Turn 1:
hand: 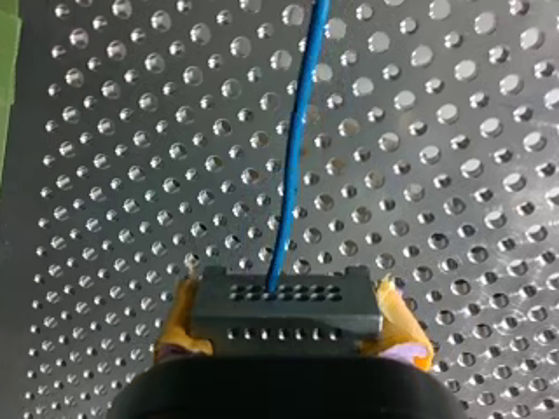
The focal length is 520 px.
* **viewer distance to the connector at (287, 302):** 11.8cm
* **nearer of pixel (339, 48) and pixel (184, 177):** Pixel (339, 48)
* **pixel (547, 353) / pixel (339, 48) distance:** 19.0cm
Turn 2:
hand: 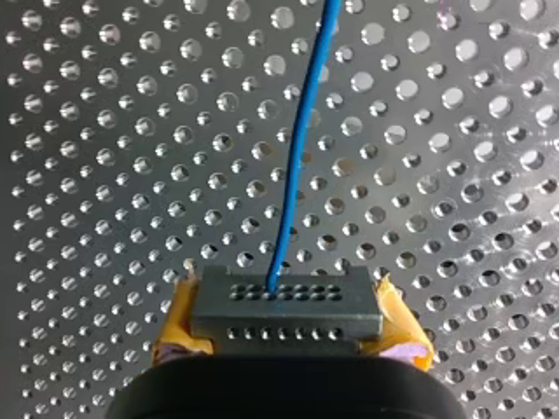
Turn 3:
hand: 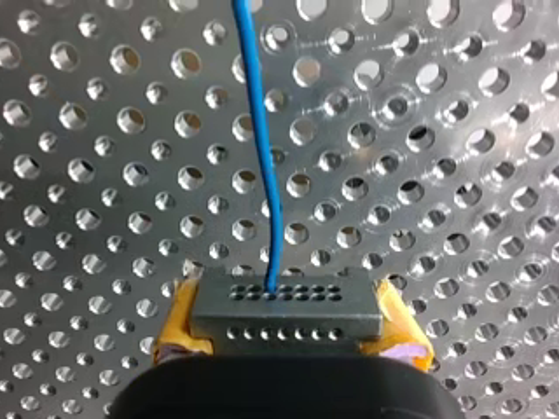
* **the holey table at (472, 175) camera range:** 18.8cm
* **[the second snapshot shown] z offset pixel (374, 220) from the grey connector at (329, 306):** 14.5cm
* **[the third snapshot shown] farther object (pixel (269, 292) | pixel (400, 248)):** Pixel (400, 248)
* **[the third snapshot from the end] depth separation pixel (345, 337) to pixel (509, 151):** 12.7cm
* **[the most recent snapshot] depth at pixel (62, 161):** 19.3cm
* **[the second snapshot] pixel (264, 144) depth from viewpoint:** 25.6cm
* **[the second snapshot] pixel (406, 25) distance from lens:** 22.6cm
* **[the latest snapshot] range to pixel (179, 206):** 19.9cm
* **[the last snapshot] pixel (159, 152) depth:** 19.2cm
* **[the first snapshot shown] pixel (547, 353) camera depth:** 27.6cm
